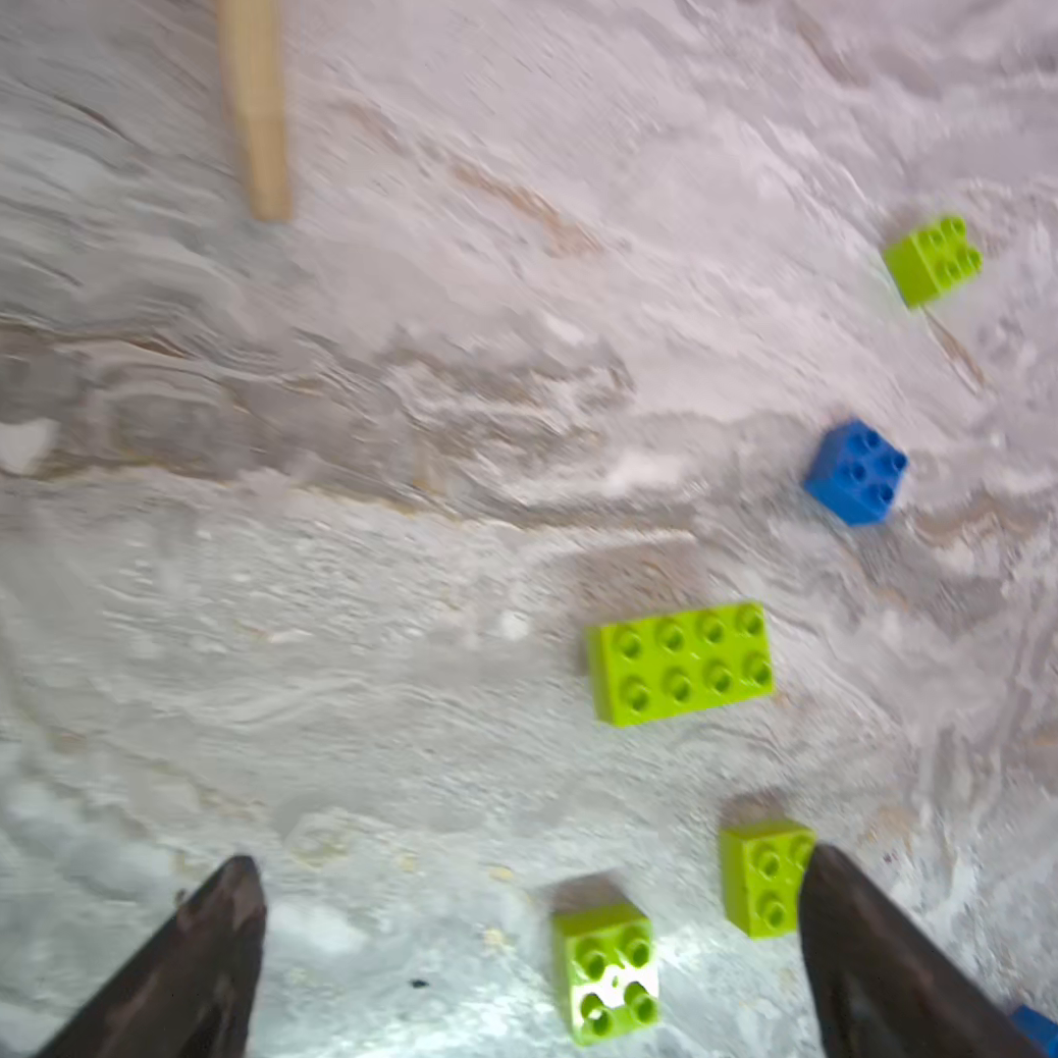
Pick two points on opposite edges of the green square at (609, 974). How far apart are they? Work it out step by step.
Actual size: about 3.4 cm
Opposite edges: (558, 983), (655, 966)
Apparent size = sqrt((655 - 558)^2 + (983 - 966)^2) = 98 px
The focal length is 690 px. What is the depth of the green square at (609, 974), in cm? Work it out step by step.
Depth = focal length * actual size / apparent size = 690 * 3.4 / 98 = 23.9 cm
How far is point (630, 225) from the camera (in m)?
0.31
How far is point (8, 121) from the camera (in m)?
0.24
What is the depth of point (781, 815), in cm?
28.4
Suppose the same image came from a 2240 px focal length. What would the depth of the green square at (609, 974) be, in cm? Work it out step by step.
Depth = focal length * actual size / apparent size = 2240 * 3.4 / 98 = 77.7 cm
